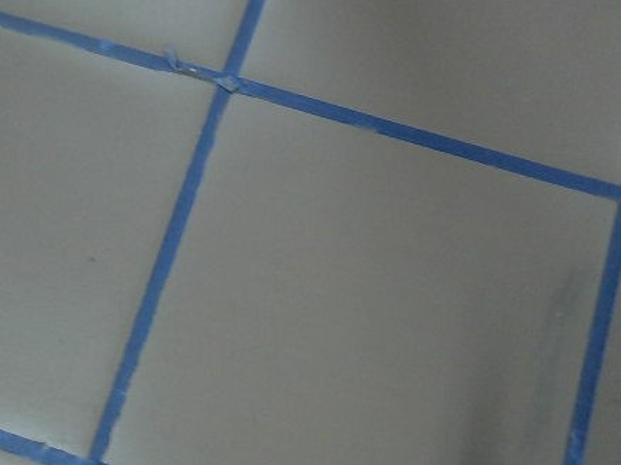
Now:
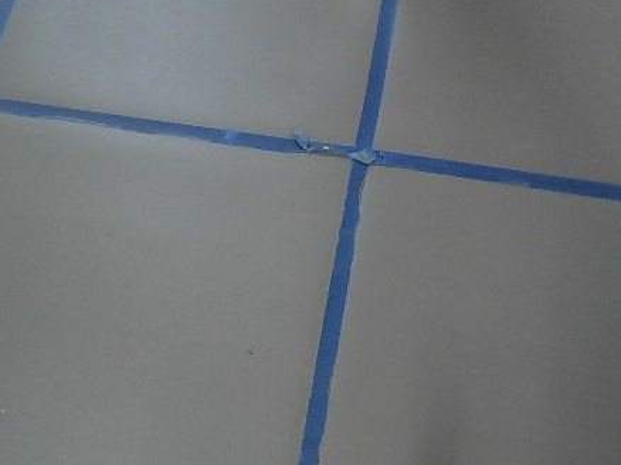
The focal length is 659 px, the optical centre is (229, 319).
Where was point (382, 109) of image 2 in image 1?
[255, 37]
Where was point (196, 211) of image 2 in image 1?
[62, 119]
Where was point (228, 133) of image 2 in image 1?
[103, 43]
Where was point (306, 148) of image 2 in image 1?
[175, 67]
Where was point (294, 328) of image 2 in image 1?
[135, 241]
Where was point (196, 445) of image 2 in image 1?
[31, 338]
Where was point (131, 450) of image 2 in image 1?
out of view
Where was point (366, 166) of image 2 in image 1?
[229, 93]
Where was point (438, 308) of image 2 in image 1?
[269, 238]
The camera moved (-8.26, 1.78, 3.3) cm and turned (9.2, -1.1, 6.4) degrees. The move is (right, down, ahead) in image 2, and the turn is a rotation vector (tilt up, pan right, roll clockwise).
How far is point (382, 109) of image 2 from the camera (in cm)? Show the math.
In image 1: (255, 37)
Lens distortion: small
Corrected for the turn = (255, 37) rotated by (-9.2, 1.1, -6.4) degrees = (242, 153)
Disparity in x = 242 − 382 = -140 px
Pixels from centre = 242 − 229 = 13 px
Depth = (focal length × move right − pixels from centre × move ahead) / disparity = (659 × (-8.26) − 13 × 3.3) / (-140) = (-5443.34 − 42.9) / (-140) = -5486.24 / (-140) = 39.2 cm
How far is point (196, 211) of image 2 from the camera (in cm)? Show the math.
In image 1: (62, 119)
Lens distortion: small
Corrected for the turn = (62, 119) rotated by (-9.2, 1.1, -6.4) degrees = (66, 249)
Disparity in x = 66 − 196 = -130 px
Pixels from centre = 66 − 229 = -163 px
Depth = (focal length × move right − pixels from centre × move ahead) / disparity = (659 × (-8.26) − (-163) × 3.3) / (-130) = (-5443.34 − (-537.9)) / (-130) = -4905.44 / (-130) = 37.7 cm
